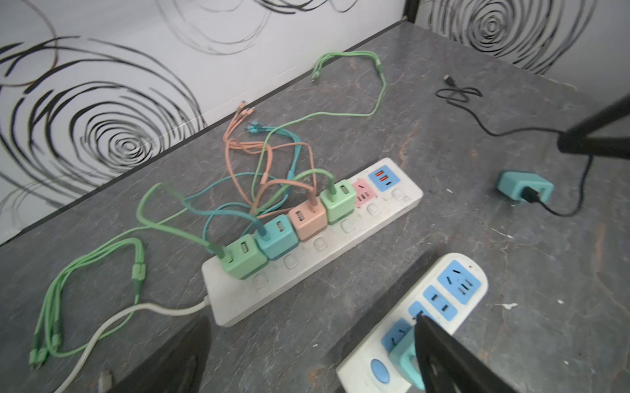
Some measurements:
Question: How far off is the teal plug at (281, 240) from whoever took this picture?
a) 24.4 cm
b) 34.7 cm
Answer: a

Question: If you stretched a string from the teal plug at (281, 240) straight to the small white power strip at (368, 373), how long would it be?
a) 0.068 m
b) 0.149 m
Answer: b

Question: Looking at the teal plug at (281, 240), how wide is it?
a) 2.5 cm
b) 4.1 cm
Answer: b

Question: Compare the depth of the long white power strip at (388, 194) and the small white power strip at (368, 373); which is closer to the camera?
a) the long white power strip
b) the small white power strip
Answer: b

